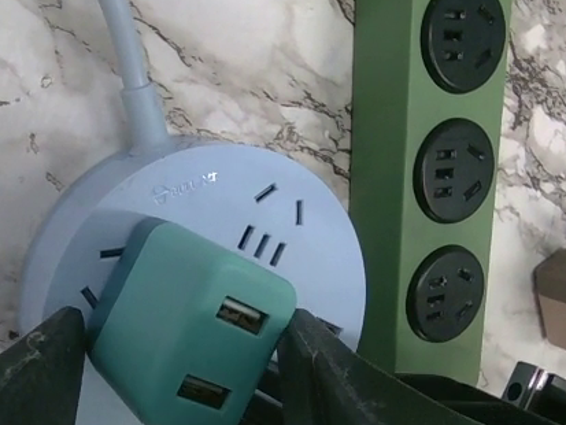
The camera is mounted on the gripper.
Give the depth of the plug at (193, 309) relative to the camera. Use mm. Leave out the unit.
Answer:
126
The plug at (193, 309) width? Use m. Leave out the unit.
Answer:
0.044
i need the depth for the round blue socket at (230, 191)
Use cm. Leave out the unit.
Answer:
16.8
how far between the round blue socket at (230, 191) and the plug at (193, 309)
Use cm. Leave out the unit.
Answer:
5.1
